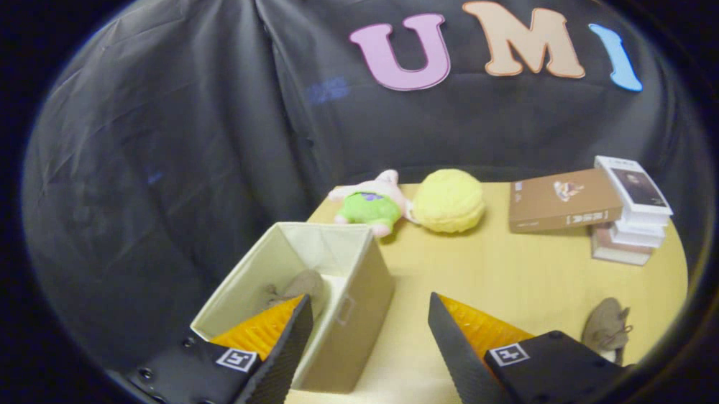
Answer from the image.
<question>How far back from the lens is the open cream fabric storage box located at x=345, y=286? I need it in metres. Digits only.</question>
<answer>0.248</answer>
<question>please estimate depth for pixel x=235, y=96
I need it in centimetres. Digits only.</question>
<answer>66.7</answer>
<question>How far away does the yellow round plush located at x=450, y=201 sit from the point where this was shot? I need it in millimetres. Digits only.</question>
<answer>450</answer>
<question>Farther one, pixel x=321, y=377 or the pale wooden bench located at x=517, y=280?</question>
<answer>pale wooden bench located at x=517, y=280</answer>
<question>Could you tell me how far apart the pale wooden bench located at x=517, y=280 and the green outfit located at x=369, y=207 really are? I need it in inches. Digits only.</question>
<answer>13.7</answer>
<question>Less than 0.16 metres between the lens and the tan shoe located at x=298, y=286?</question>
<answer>No.</answer>
